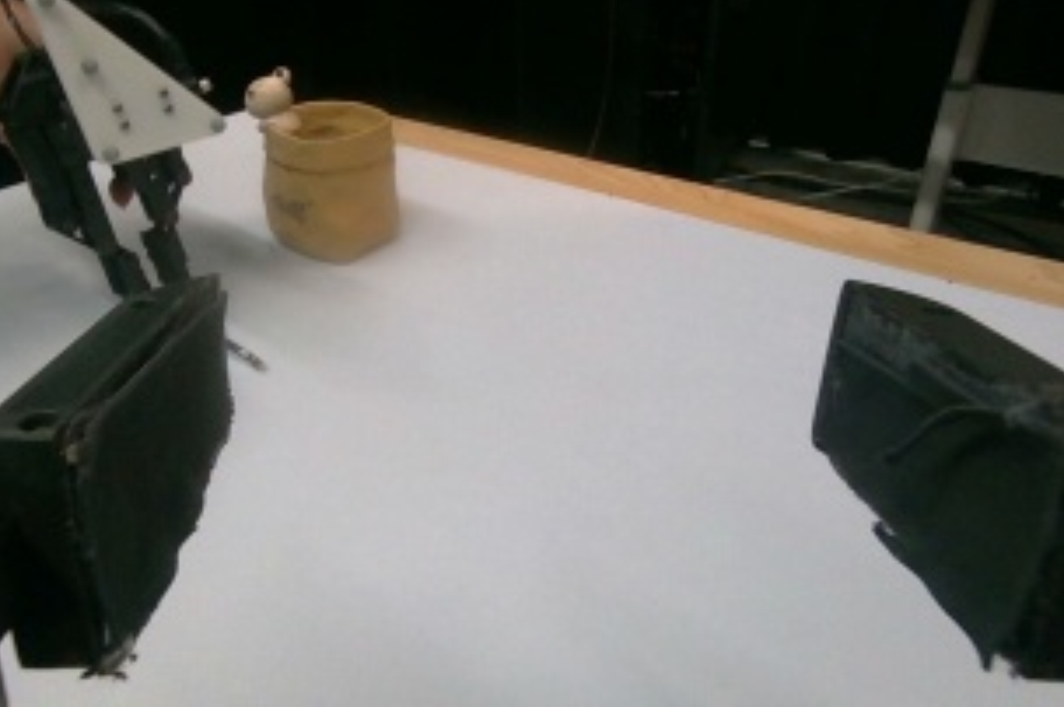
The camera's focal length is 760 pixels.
Could you tell me the width of the tan cup? Round it.
Answer:
8 cm
What distance is the tan cup from the camera at? Round it.
Answer:
Maybe 42 cm.
